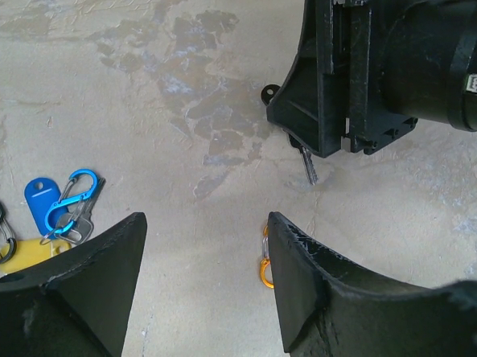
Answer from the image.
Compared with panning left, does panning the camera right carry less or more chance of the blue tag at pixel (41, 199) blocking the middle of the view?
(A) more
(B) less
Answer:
B
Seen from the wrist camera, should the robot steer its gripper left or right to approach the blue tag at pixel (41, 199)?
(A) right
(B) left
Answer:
B
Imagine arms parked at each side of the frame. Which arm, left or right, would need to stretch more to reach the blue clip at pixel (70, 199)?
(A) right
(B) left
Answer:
A
